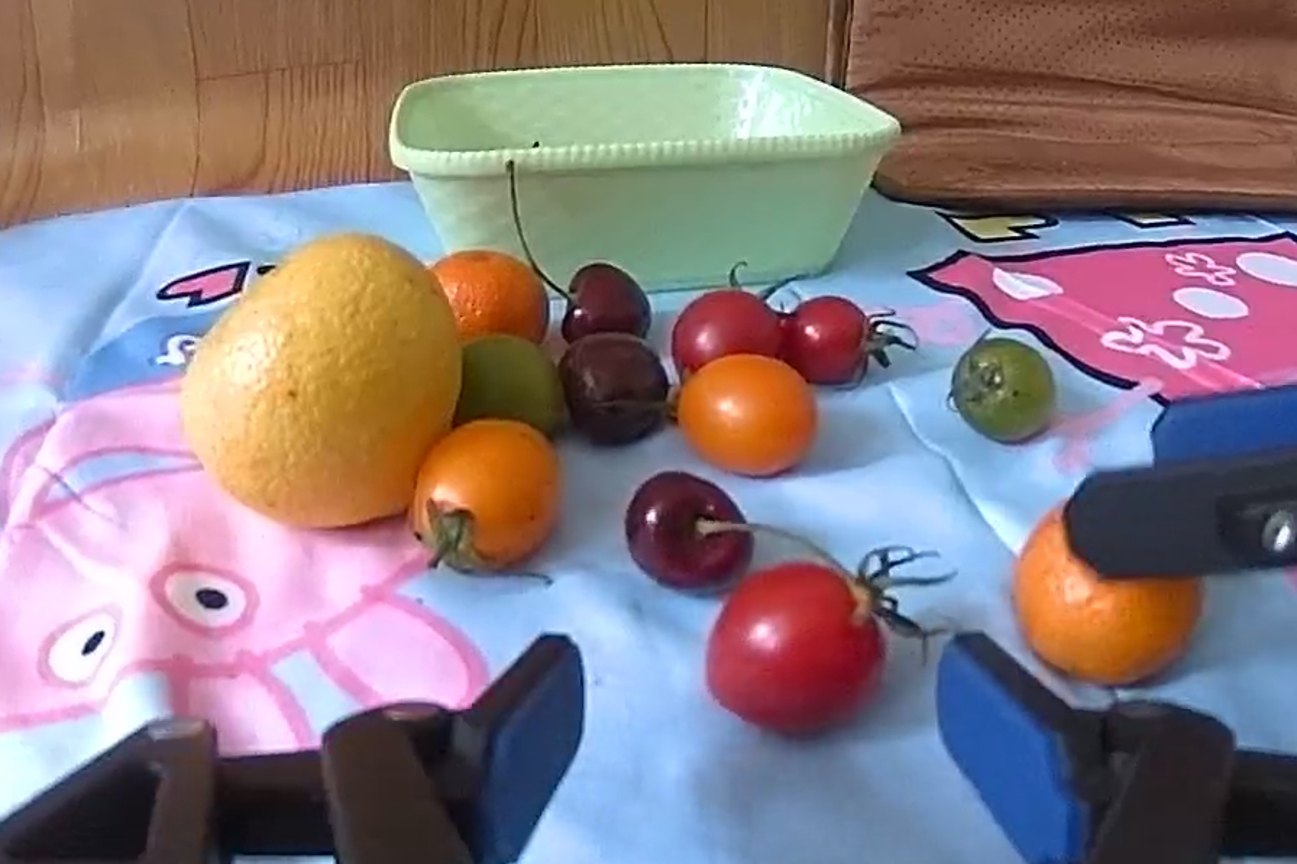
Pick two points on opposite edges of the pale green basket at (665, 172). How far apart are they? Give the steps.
True span ~ 15.1 cm
Edges: (410, 176), (870, 176)
Span in pixels = 870 - 410 = 460 px
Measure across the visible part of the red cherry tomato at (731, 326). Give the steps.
True span ~ 3.0 cm
Edges: (670, 340), (779, 316)
Span in pixels = sqrt((779 - 670)**2 + (340 - 316)**2) = 112 px
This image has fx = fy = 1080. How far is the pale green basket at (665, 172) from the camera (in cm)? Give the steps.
Distance = focal length * true span / span in pixels = 1080 * 15.1 / 460 = 35.5 cm
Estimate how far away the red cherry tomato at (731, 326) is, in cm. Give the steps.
Distance = focal length * true span / span in pixels = 1080 * 3.0 / 112 = 28.9 cm
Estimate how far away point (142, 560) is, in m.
0.209
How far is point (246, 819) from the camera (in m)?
0.087
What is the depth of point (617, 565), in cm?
22.6
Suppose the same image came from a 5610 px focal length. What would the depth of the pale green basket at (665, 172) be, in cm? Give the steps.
Distance = focal length * true span / span in pixels = 5610 * 15.1 / 460 = 184.2 cm
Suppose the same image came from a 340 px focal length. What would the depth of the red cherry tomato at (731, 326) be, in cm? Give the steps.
Distance = focal length * true span / span in pixels = 340 * 3.0 / 112 = 9.1 cm
